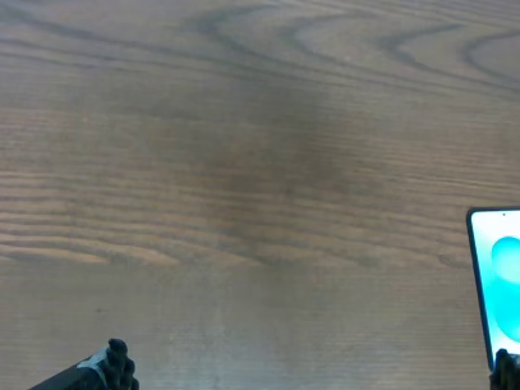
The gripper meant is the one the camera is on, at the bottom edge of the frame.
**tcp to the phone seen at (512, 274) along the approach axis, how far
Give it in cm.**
27.0 centimetres

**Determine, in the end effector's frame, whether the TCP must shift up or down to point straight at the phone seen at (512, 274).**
down

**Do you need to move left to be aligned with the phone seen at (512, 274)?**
no

